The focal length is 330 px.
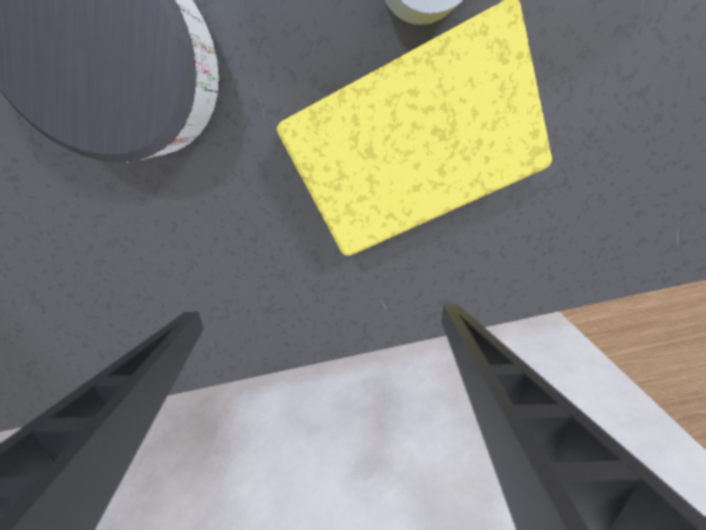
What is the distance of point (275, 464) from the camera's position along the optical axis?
1.269 feet

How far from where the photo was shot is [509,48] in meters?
0.134

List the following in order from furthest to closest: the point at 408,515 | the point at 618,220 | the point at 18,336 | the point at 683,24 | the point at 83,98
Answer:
the point at 408,515, the point at 18,336, the point at 618,220, the point at 683,24, the point at 83,98

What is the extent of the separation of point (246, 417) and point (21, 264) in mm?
343

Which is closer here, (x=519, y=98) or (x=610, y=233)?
(x=519, y=98)

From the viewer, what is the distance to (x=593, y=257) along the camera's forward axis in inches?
8.20

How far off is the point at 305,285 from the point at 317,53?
12.9cm

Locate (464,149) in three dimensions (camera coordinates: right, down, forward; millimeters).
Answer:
(51, -53, 150)

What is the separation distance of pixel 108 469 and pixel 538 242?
0.725ft

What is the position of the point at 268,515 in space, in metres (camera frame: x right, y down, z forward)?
(-0.087, 0.258, 0.337)

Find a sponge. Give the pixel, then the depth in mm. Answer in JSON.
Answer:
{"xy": [424, 131], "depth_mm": 147}

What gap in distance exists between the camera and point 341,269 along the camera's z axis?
0.685 ft

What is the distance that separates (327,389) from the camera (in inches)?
18.53

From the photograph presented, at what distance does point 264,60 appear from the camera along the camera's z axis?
0.159m

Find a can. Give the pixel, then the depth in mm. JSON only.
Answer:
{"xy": [109, 73], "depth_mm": 131}

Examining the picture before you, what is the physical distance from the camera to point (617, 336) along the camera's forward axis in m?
1.246

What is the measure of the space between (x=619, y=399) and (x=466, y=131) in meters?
0.373

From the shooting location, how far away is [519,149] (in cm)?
15.1
